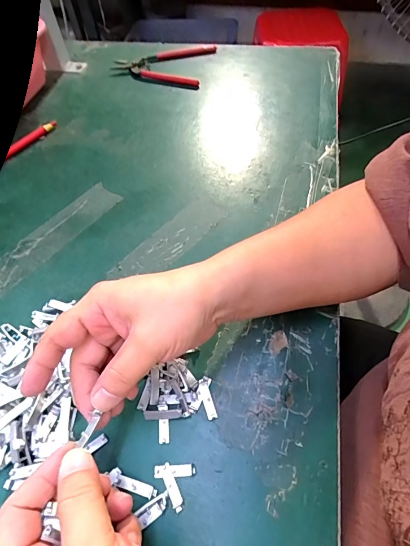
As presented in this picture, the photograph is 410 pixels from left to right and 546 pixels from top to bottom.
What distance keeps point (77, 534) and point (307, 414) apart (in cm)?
16.6

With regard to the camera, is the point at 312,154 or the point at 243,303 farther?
the point at 312,154

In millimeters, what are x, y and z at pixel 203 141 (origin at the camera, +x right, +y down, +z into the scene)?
(-2, -165, 435)

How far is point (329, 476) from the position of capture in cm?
23.1

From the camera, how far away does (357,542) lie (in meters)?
0.238

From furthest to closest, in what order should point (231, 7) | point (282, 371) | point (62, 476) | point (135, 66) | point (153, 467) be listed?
1. point (231, 7)
2. point (135, 66)
3. point (282, 371)
4. point (153, 467)
5. point (62, 476)

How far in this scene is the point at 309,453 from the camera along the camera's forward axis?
240mm

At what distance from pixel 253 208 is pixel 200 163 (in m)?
0.095

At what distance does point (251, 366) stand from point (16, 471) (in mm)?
183

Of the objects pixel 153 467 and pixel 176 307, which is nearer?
pixel 176 307

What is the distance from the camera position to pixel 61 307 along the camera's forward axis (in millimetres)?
310

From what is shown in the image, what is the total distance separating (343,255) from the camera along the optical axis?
10.19 inches

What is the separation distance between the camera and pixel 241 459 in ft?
0.790

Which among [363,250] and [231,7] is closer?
[363,250]

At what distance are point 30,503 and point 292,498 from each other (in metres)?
0.157

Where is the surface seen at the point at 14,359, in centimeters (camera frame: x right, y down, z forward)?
(-15.6, 7.1, 28.2)

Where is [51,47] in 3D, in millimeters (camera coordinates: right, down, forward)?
(-236, -345, 529)

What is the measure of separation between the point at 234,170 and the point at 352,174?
1.144 m

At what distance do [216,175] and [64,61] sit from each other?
1.171 ft

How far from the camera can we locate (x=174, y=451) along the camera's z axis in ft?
0.806

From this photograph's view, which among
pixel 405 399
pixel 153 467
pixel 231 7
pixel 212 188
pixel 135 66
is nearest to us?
pixel 405 399

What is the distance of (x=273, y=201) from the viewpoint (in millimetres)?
375

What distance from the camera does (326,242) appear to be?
0.258m
